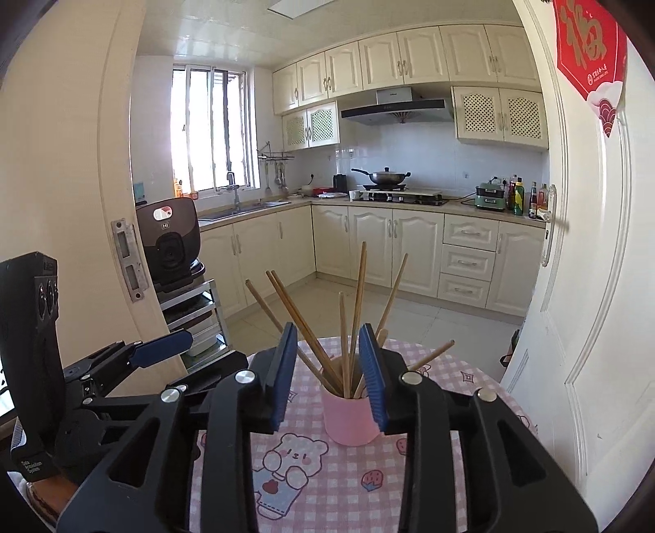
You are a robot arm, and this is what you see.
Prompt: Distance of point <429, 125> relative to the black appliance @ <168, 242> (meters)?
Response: About 2.17 meters apart.

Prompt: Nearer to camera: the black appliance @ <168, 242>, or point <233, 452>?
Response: Point <233, 452> is nearer.

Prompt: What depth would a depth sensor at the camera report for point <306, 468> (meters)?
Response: Point <306, 468> sits about 0.24 meters away.

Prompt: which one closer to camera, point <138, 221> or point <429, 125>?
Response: Point <138, 221> is closer.

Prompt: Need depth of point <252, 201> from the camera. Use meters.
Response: The depth is 2.36 meters.

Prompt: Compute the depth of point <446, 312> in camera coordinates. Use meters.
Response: I'd say 1.75 meters.

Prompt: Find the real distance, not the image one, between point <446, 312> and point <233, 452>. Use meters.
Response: Best guess: 1.97 meters.

